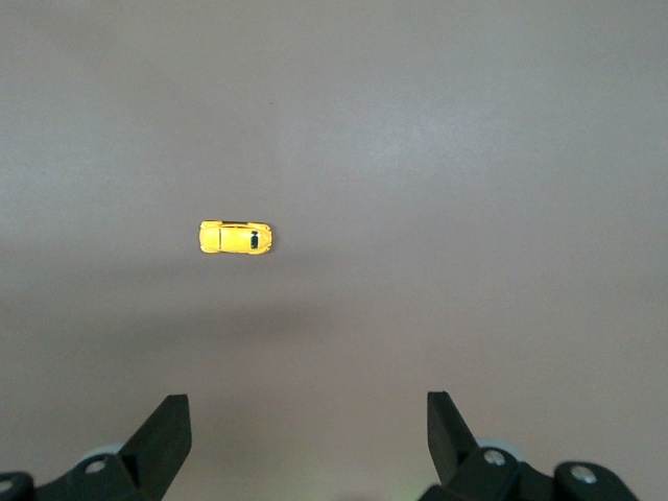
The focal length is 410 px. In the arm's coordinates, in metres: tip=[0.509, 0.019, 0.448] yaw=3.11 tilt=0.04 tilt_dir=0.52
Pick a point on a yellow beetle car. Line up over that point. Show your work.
Yellow beetle car: at (235, 237)
Spot straight below the gripper: (337, 250)
Gap right in the image ≈ -0.143 m
Gap up in the image ≈ 0.025 m
Image right, in the arm's axes = (cos(yaw), sin(yaw)) = (cos(3.11), sin(3.11)) = (-1.000, 0.032)
Image up, in the arm's axes = (-sin(yaw), cos(yaw)) = (-0.032, -1.000)
Move = gap right × image right + gap up × image up = -0.143 × (-1.000, 0.032) + 0.025 × (-0.032, -1.000) = (0.142, -0.030) m
New position = tip + move = (0.509, 0.019) + (0.142, -0.030) = (0.651, -0.011) m
Length of the move = √(0.142² + (-0.030)²) = 0.145 m
Lined up before the move (within 0.02 m)? 0.145 ≥ 0.02, so no
